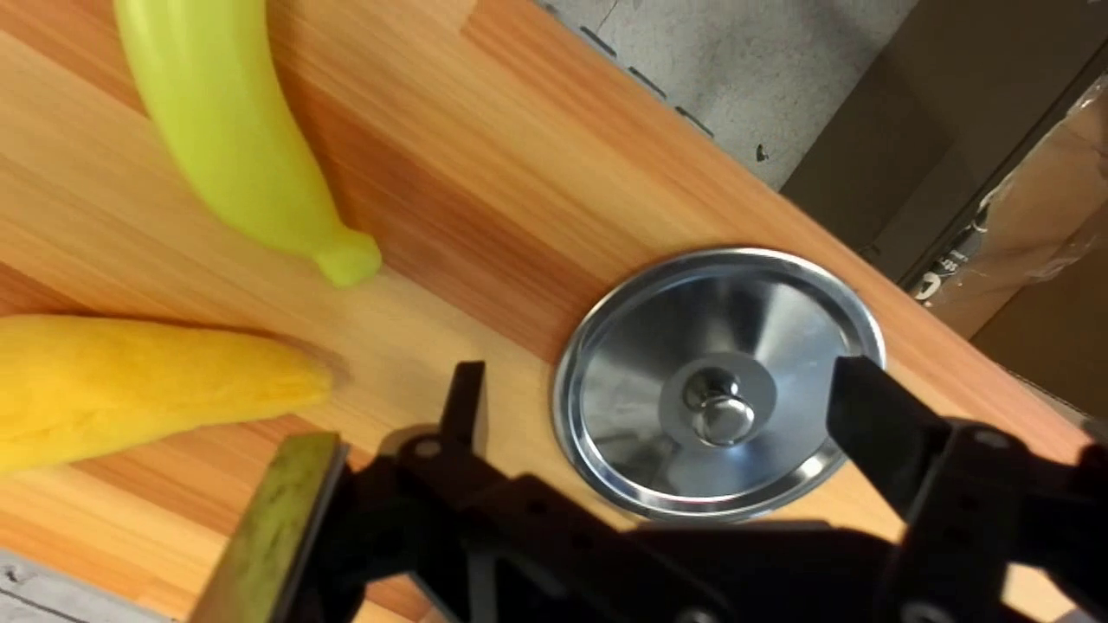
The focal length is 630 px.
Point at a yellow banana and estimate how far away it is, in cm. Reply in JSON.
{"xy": [194, 40], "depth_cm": 13.1}
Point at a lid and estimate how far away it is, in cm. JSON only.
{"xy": [698, 364], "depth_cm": 19.3}
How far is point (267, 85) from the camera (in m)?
0.144
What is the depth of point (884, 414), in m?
0.136
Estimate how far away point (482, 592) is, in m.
0.095
